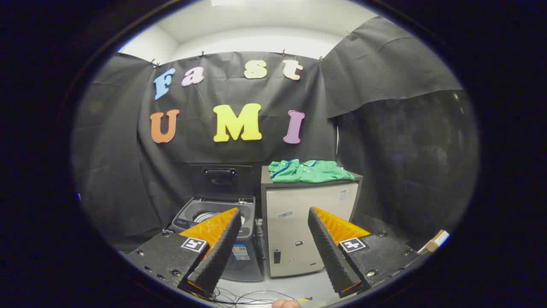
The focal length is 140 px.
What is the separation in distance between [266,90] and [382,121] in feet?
2.83

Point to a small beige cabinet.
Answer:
(307, 231)

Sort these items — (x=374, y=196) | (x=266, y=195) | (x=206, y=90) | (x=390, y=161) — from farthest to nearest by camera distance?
1. (x=206, y=90)
2. (x=374, y=196)
3. (x=390, y=161)
4. (x=266, y=195)

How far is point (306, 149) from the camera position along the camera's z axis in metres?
1.09

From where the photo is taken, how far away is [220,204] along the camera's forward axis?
66.3cm

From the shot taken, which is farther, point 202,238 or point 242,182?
point 242,182

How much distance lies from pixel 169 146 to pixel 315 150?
47.92 inches

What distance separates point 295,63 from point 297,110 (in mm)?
565

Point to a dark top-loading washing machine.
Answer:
(244, 266)

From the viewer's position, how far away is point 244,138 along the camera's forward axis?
990 millimetres

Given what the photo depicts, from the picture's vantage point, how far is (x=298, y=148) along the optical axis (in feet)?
3.55

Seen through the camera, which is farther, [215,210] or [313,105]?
[313,105]

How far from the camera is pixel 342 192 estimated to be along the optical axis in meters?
0.43

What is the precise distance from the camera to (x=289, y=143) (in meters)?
1.06

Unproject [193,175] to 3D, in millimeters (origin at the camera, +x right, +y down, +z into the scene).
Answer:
(-681, 181, 957)

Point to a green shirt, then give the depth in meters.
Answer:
(308,170), 0.503 meters

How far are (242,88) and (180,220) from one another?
1.07 m

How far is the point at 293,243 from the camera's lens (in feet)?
1.57

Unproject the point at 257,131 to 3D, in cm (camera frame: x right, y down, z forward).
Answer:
(-14.8, -20.5, 100.0)

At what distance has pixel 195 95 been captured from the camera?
86.9cm
